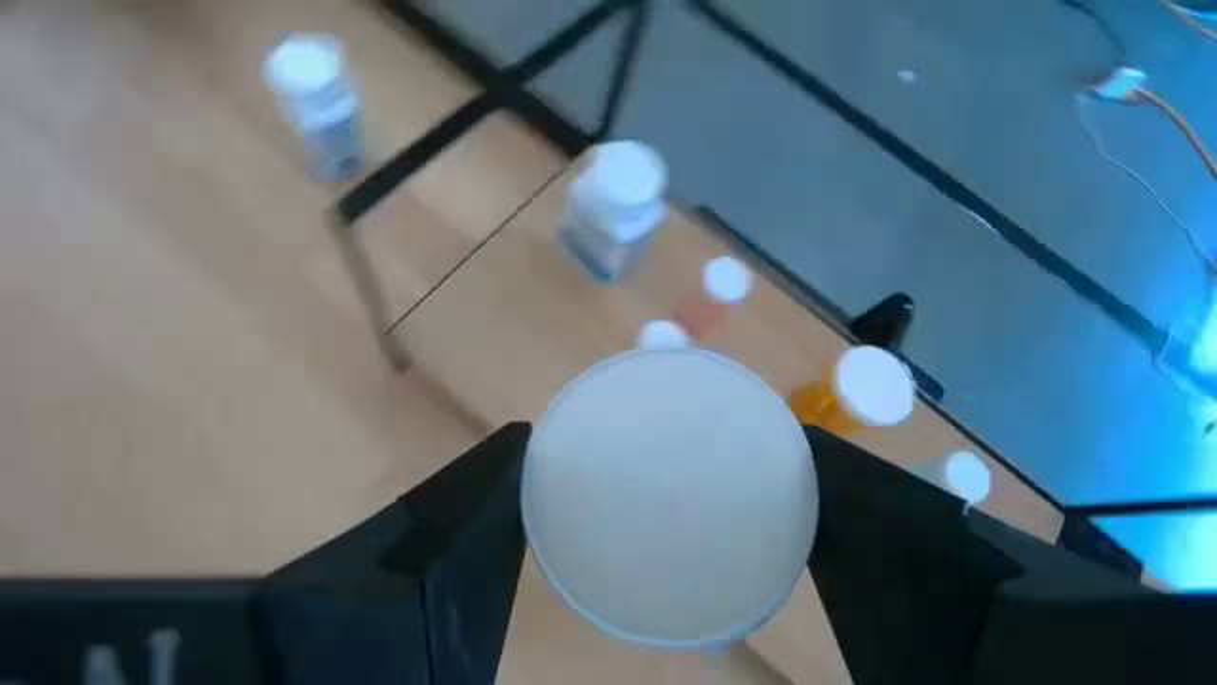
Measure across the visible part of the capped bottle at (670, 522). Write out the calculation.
Physical span ≈ 4.3 cm
Edges: (670, 347), (670, 645)
Span in pixels = 645 − 347 = 298 px
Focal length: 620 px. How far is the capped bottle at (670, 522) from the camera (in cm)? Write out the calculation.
Distance from the camera = focal length × physical span / span in pixels = 620 × 4.3 / 298 = 8.9 cm
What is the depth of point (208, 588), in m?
0.034
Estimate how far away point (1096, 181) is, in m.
1.771
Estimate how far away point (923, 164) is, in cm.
167.1
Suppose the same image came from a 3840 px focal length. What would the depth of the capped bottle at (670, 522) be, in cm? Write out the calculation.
Distance from the camera = focal length × physical span / span in pixels = 3840 × 4.3 / 298 = 55.4 cm
